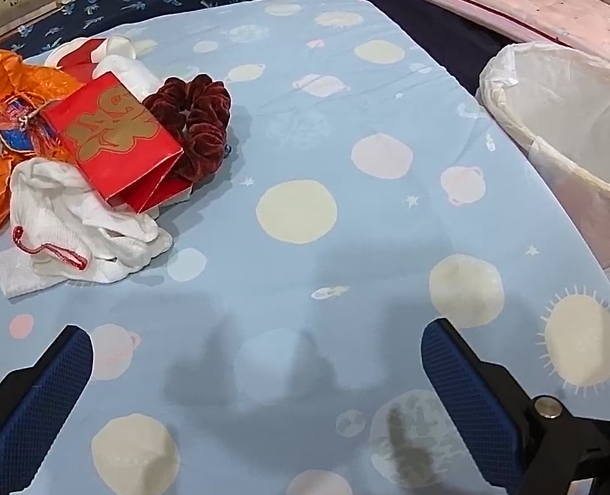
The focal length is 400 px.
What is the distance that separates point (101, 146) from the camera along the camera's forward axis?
0.204 meters

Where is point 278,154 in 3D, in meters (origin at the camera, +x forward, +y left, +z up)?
(0.294, 0.019, 0.069)

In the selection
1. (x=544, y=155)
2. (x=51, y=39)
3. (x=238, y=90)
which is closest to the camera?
(x=544, y=155)

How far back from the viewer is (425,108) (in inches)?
12.85

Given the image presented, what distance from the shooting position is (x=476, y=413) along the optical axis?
0.083m

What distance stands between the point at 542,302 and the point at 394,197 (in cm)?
12.2

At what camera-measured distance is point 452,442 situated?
173 mm

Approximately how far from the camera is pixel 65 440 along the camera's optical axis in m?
0.167

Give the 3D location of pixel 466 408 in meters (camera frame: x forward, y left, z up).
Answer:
(0.088, -0.040, -0.040)

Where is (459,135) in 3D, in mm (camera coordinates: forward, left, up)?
(303, -128, 87)

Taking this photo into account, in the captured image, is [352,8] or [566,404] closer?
[566,404]

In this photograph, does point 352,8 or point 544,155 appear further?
point 352,8

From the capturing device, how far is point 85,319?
0.694ft

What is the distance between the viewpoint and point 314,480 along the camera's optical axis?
0.165 metres

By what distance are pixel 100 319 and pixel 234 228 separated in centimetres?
10.1

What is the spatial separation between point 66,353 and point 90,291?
15.5cm

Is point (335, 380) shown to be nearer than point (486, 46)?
Yes

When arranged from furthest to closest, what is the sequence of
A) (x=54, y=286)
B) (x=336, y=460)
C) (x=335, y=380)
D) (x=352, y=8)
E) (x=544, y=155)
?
(x=352, y=8) > (x=544, y=155) > (x=54, y=286) > (x=335, y=380) > (x=336, y=460)

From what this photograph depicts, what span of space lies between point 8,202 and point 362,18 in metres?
0.449

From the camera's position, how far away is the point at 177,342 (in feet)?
0.674

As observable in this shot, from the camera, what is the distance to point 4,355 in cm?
19.2

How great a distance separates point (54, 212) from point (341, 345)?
0.622 ft

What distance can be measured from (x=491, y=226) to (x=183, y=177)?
205mm
